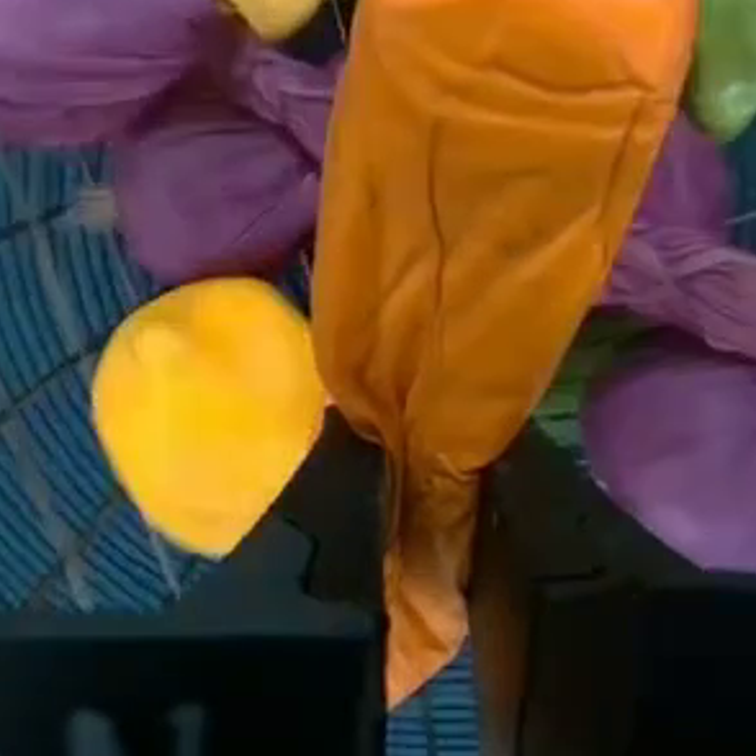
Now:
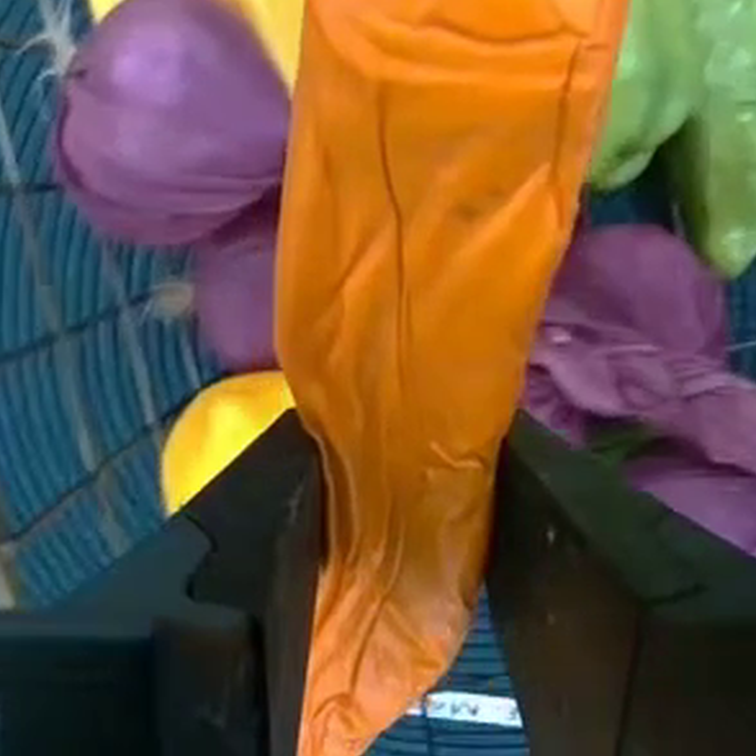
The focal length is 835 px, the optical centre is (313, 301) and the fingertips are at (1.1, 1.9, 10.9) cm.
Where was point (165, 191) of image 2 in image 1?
[56, 80]
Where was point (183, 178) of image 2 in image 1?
[76, 62]
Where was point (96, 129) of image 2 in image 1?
out of view
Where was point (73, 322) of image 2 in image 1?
out of view
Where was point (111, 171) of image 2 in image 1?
out of view
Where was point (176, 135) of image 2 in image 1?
[57, 10]
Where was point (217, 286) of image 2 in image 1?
[134, 187]
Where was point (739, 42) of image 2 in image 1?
out of view
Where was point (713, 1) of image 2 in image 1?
out of view
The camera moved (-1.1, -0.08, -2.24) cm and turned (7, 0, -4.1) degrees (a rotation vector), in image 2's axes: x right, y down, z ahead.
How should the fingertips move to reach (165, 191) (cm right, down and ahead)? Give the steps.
In image 1: (56, 80)
Lens distortion: small
Corrected for the turn = (56, 80) rotated by (-7, 0, 4.1) degrees = (75, 169)
Shift in x = 75 - 165 = -90 px
Pixels from centre = 75 - 313 = -238 px
Depth = (focal length * move right - pixels from centre * move ahead) / shift = (835 * (-1.1) - (-238) * (-2.24)) / (-90) = (-918.5 - 533.12) / (-90) = -1451.62 / (-90) = 16.1 cm
Right of the camera = (x - centre x) * depth / focal length = (165 - 313) * 16.1 / 835 = -2.9 cm
Down from the camera = (y - centre y) * depth / focal length = (191 - 301) * 16.1 / 835 = -2.1 cm
From the fingertips = (right, down, depth) - fingertips = (-2.9, -2.1, 16.1) - (1.1, 1.9, 10.9) = (-4.0, -4.0, 5.2) cm
If I closed now, would that point be between the fingertips? no
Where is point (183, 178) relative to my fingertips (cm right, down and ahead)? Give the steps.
In image 1: (76, 62)
Lens distortion: small
Corrected for the turn = (76, 62) rotated by (-7, 0, 4.1) degrees = (96, 153)
Shift in x = 96 - 183 = -87 px
Pixels from centre = 96 - 313 = -217 px
Depth = (focal length * move right - pixels from centre * move ahead) / shift = (835 * (-1.1) - (-217) * (-2.24)) / (-87) = (-918.5 - 486.08) / (-87) = -1404.58 / (-87) = 16.1 cm
Right of the camera = (x - centre x) * depth / focal length = (183 - 313) * 16.1 / 835 = -2.5 cm
Down from the camera = (y - centre y) * depth / focal length = (178 - 301) * 16.1 / 835 = -2.4 cm
From the fingertips = (right, down, depth) - fingertips = (-2.5, -2.4, 16.1) - (1.1, 1.9, 10.9) = (-3.6, -4.3, 5.2) cm
If I closed now, would that point be between the fingertips? no
